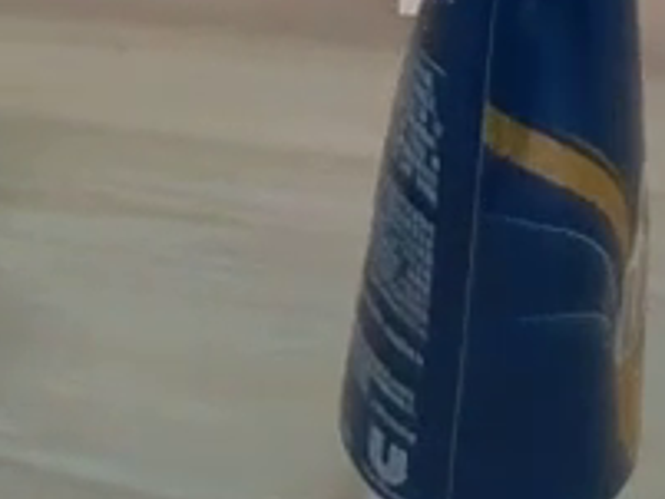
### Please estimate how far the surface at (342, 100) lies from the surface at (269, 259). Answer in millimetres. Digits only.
97

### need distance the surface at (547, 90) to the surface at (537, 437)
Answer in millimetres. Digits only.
61

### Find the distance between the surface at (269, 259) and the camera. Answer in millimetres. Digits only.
305

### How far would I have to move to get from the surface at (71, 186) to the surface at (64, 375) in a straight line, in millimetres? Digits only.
90

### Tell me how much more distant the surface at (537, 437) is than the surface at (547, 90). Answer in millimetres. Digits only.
35

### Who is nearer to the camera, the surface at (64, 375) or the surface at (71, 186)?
surface at (64, 375)

